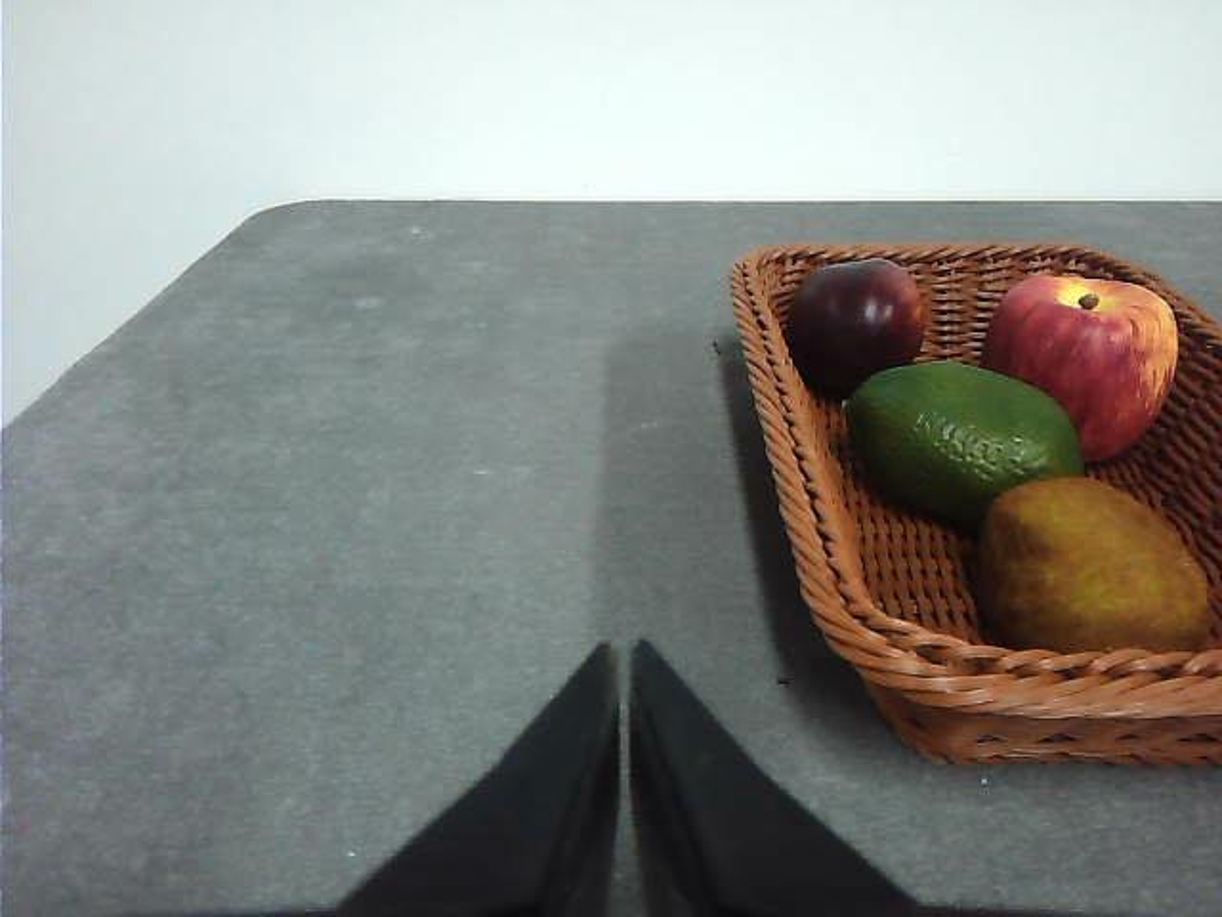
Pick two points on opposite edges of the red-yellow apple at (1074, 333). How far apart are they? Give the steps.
Actual size ≈ 7.2 cm
Edge pixels: (1019, 283), (1160, 411)
Size in the image = √((1160 - 1019)² + (411 - 283)²) = 190 px
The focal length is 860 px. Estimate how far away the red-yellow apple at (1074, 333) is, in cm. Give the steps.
Depth = focal length · actual size / size in the image = 860 · 7.2 / 190 = 32.6 cm
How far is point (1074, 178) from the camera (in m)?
0.713
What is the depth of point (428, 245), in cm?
61.9
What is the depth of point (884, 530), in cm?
32.1
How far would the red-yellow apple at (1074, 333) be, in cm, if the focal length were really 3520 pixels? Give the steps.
Depth = focal length · actual size / size in the image = 3520 · 7.2 / 190 = 133.4 cm
